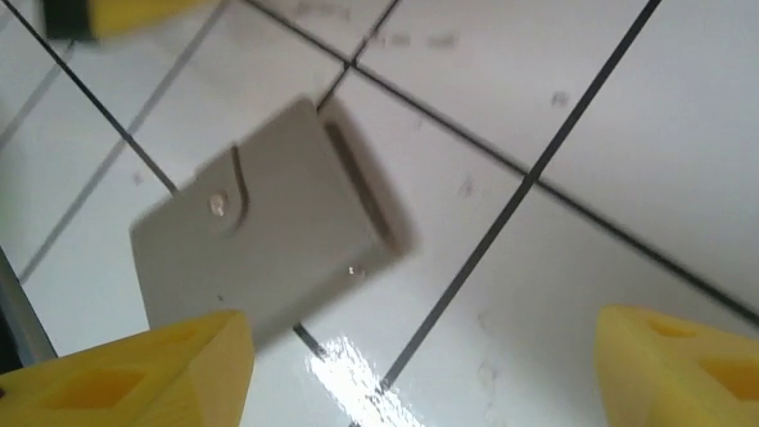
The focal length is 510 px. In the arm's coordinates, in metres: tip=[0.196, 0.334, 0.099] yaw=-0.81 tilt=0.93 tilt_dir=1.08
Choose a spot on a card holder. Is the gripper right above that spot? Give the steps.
Card holder: at (271, 232)
Going straight down, the gripper lands at: (523, 346)
Offset right in the image ≈ -0.091 m
Offset up in the image ≈ 0.044 m
Image right, in the arm's axes = (cos(yaw), sin(yaw)) = (cos(-0.81), sin(-0.81)) = (0.689, -0.724)
Image up, in the arm's axes = (-sin(yaw), cos(yaw)) = (0.724, 0.689)
Move = offset right · image right + offset up · image up = -0.091 · (0.689, -0.724) + 0.044 · (0.724, 0.689) = (-0.031, 0.096) m
Target = tip + move = (0.196, 0.334) + (-0.031, 0.096) = (0.165, 0.430) m
Distance to move = √((-0.031)² + 0.096²) = 0.101 m
Lined up (within 0.02 m)? 0.101 ≥ 0.02, so no
